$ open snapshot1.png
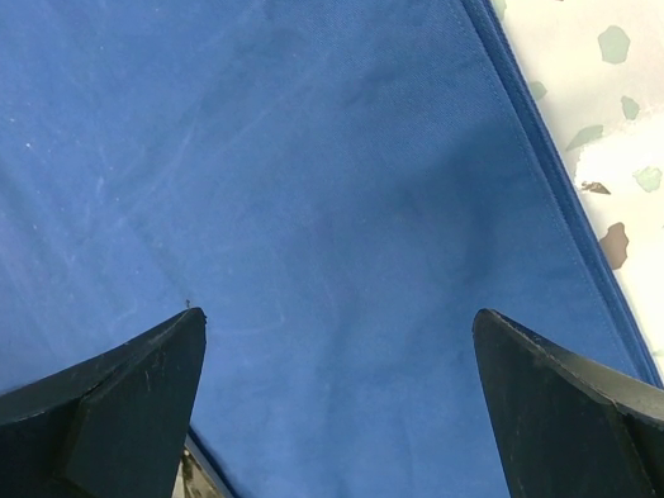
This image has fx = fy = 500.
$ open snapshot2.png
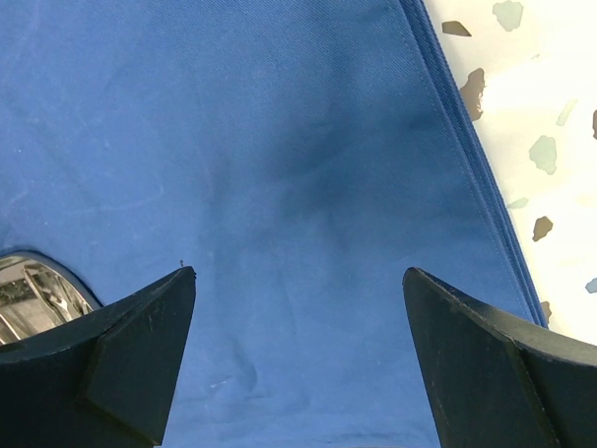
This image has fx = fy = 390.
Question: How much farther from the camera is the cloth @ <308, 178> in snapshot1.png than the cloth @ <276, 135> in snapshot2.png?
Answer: 4.7 centimeters

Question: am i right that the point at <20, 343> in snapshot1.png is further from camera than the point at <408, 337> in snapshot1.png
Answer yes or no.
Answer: Yes

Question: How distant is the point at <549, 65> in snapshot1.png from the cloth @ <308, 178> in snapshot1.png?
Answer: Approximately 10.2 centimeters

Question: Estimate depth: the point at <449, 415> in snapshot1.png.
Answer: Approximately 24.3 centimeters

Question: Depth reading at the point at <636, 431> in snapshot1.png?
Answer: Approximately 6.5 centimeters

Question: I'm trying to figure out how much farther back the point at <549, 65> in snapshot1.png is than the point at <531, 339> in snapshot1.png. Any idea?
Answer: Approximately 5.7 centimeters

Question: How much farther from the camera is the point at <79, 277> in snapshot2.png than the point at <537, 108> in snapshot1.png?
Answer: 7.4 centimeters

